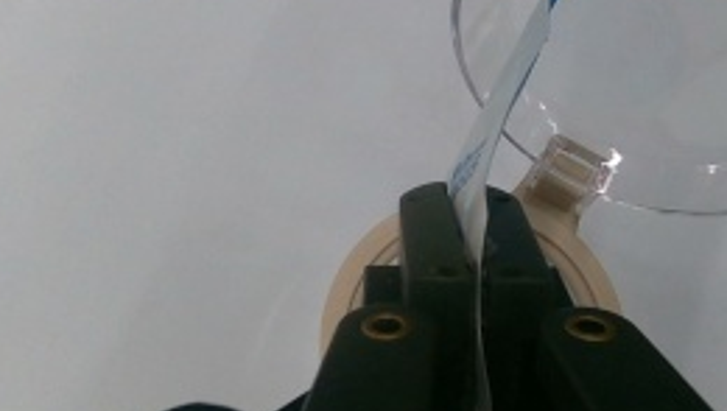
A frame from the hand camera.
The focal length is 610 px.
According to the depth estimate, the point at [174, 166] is 10.8 inches from the camera.
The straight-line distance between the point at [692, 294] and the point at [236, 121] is 8.3 inches.
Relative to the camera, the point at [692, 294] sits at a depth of 9.6 inches.
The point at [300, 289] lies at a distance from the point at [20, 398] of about 4.7 inches.
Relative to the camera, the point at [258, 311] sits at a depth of 10.0 inches.
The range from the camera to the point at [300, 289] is 10.0 inches.
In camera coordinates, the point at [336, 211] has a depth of 10.4 inches.
